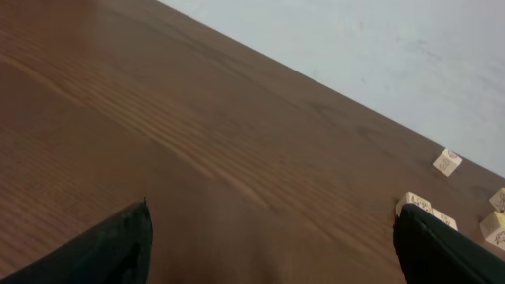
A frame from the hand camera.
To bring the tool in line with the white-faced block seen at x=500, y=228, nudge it right.
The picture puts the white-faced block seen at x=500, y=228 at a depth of 40.5 cm.
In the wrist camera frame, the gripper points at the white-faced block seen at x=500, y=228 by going down.
